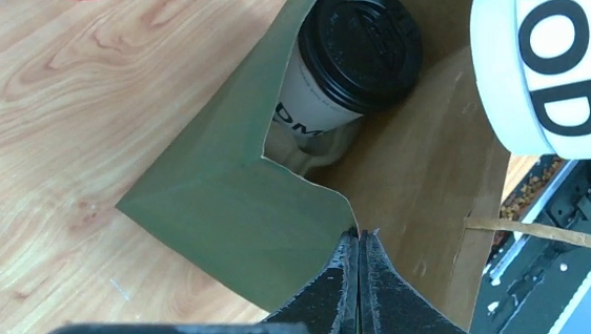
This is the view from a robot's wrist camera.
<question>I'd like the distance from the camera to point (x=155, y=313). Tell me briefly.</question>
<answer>From where the picture was taken, point (x=155, y=313) is about 38.7 centimetres away.</answer>
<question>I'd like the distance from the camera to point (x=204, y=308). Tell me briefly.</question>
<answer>From where the picture was taken, point (x=204, y=308) is about 39.7 centimetres away.</answer>
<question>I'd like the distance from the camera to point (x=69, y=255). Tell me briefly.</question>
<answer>From where the picture was taken, point (x=69, y=255) is about 37.7 centimetres away.</answer>
